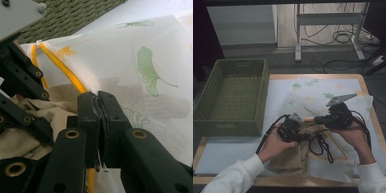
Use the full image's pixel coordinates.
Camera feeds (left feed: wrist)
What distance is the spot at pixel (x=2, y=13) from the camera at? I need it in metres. Estimated at 0.097 metres.
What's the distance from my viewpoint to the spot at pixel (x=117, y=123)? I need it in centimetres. The depth is 7.9 centimetres.
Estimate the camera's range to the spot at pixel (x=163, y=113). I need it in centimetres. The camera is 24.1 centimetres from the spot at pixel (x=163, y=113).
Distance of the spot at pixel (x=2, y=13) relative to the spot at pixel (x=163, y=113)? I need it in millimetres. Straight line: 215 millimetres.
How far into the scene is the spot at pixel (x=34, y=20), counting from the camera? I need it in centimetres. It's roughly 11.0 centimetres from the lens.
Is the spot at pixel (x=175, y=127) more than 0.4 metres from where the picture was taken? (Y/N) N
